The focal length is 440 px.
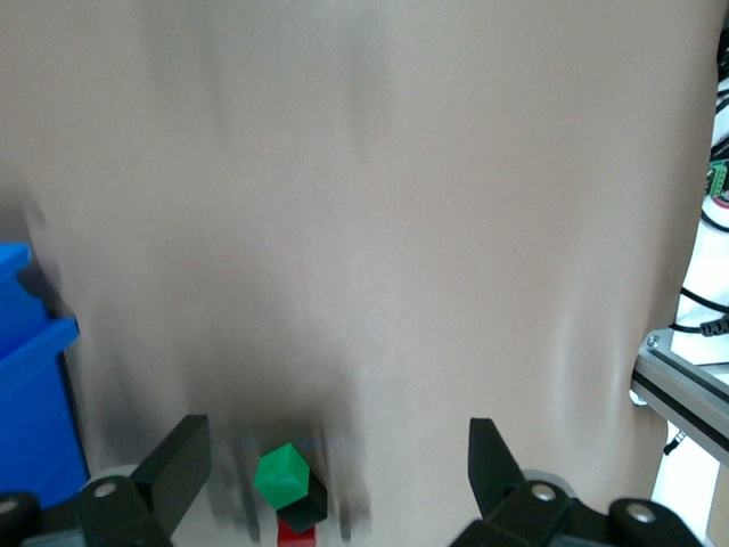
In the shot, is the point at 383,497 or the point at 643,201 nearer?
the point at 643,201

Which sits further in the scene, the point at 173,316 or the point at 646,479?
the point at 646,479

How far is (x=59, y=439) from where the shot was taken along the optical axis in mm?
366

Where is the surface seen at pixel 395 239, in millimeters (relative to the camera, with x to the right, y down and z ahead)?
(23, -32, 370)

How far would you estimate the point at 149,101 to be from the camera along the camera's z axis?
329mm

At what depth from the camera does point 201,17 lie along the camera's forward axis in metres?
0.316

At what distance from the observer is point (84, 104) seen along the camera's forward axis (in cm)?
32.6

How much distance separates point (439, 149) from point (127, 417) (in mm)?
362

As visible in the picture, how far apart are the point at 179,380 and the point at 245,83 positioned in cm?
25.7

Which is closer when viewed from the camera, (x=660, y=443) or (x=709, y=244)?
(x=709, y=244)

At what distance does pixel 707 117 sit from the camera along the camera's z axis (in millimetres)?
362

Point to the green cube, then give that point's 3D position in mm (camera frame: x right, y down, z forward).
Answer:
(280, 476), at (-76, 173, 382)

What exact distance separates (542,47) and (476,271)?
7.19 inches

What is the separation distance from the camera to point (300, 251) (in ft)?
1.206

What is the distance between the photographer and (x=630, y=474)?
17.73 inches

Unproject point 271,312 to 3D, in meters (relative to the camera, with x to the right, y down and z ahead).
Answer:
(-0.083, 0.030, 0.381)

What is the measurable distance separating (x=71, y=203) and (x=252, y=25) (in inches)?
7.73

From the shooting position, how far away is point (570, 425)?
0.429 m
